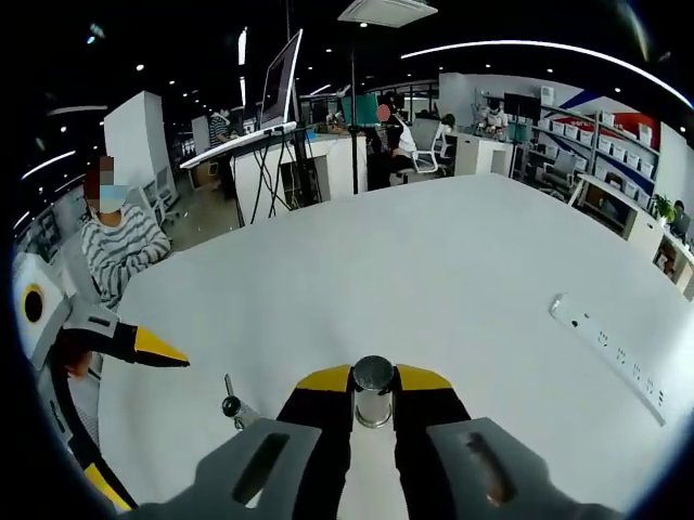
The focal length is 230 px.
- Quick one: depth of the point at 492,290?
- Approx. 24.4 centimeters
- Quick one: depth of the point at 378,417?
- Approx. 12.5 centimeters
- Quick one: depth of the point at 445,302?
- Approx. 23.5 centimeters
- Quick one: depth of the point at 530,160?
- Approx. 339.9 centimeters
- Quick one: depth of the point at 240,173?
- Approx. 154.7 centimeters
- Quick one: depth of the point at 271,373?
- Approx. 17.4 centimeters
